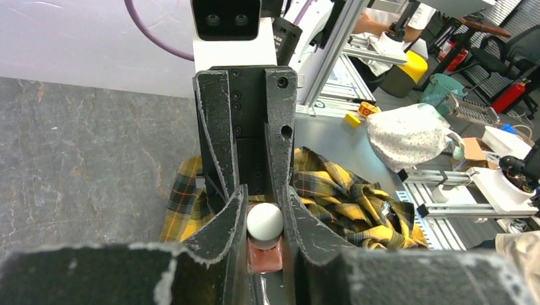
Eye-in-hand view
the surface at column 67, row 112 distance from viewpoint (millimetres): 626
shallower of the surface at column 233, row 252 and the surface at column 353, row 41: surface at column 233, row 252
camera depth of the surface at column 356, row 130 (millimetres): 893
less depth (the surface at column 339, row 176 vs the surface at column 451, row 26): surface at column 339, row 176
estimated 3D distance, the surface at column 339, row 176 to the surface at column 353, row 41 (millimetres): 969
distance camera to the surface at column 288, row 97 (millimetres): 190
